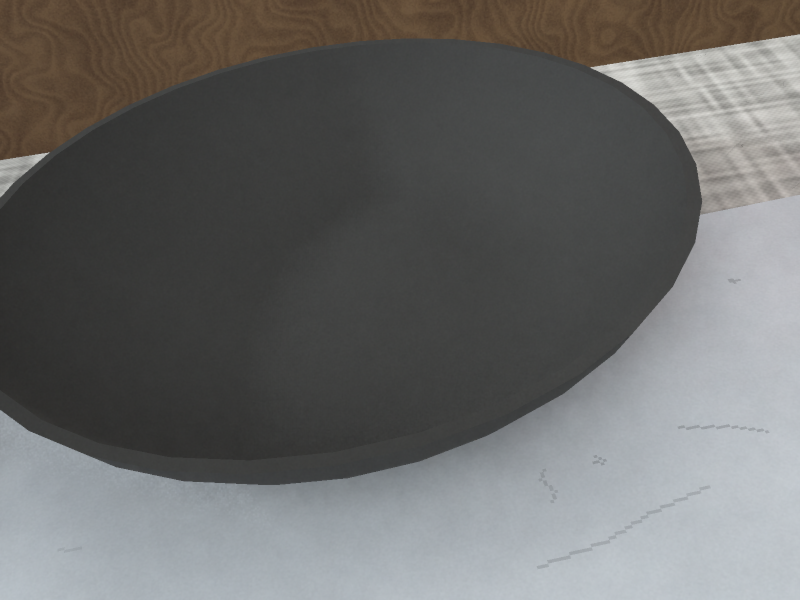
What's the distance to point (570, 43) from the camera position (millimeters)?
630 millimeters
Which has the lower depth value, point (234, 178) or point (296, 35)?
Point (234, 178)
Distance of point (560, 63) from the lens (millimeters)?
254 millimeters
